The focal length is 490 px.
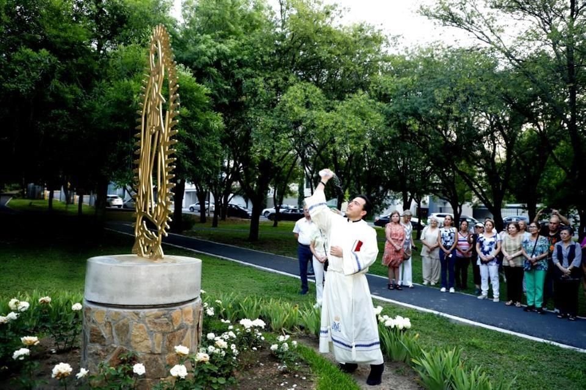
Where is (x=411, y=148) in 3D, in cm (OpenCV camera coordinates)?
(451, -176, 1869)

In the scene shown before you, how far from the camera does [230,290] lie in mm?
10258

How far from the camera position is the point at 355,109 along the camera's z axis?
617 inches

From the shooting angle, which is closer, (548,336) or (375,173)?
(548,336)

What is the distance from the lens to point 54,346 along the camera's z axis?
18.1ft

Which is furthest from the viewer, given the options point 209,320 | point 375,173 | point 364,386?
point 375,173

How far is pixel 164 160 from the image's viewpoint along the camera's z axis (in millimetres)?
4973

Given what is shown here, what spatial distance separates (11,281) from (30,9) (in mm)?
7521

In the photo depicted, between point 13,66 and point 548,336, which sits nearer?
point 548,336

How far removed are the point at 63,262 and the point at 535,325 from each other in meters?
11.2

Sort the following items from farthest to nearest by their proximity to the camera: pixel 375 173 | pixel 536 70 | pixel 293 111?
pixel 375 173 > pixel 293 111 > pixel 536 70

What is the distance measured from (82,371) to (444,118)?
47.8 ft

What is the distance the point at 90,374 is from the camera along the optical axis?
172 inches

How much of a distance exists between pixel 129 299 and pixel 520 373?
4.50 metres

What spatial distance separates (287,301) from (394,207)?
4767 cm

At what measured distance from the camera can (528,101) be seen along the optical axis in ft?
45.5

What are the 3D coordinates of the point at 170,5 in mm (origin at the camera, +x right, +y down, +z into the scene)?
(-4010, -6179, 15969)

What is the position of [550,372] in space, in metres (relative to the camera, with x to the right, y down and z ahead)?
(3.07, 2.11, 5.84)

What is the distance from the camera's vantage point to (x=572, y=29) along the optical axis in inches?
409

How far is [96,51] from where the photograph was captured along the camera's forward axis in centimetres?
1482

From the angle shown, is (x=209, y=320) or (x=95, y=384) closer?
(x=95, y=384)

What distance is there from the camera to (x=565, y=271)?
8.58 meters

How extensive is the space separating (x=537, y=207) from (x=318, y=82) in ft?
68.7
